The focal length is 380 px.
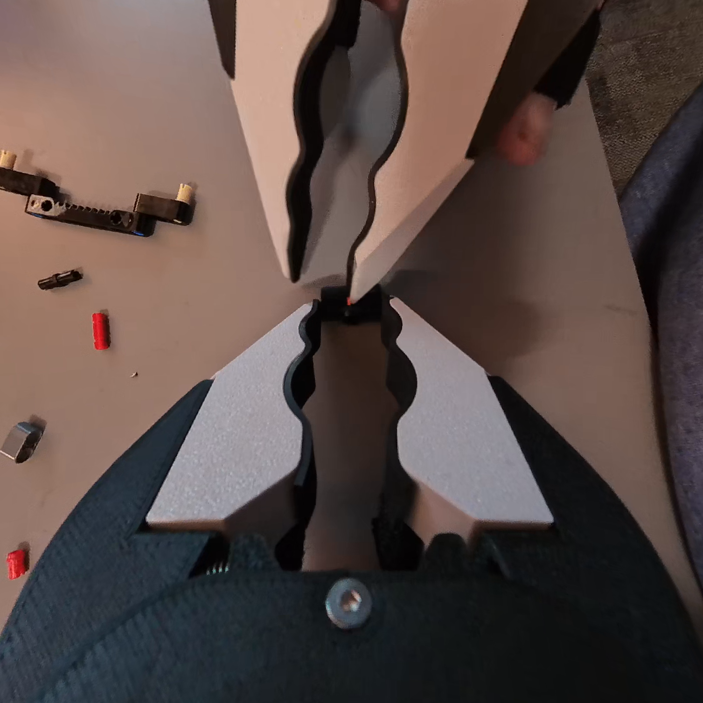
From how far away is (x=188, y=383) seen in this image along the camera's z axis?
0.520 ft

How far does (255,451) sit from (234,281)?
102 millimetres

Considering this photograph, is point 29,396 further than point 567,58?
Yes

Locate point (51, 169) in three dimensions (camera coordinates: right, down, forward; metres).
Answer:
(-0.136, -0.083, 0.169)

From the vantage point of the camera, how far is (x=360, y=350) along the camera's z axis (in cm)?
15.4

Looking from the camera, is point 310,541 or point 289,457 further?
point 310,541

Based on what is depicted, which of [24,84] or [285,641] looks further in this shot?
[24,84]

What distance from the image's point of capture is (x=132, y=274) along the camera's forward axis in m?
0.163

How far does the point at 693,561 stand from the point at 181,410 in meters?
0.176

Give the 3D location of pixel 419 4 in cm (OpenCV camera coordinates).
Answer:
(1.5, -7.7, 8.1)

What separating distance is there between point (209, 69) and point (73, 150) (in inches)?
2.84

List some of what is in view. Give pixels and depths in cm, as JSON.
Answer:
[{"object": "black pin", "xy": [59, 279], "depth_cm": 16.0}, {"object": "red pin", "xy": [100, 330], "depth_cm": 15.8}]

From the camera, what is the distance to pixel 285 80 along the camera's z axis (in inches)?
3.86

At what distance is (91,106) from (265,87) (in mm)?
124

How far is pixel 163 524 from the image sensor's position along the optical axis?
63 mm

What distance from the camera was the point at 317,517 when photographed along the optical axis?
151mm

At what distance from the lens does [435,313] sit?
152 millimetres

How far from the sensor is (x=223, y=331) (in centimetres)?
15.8
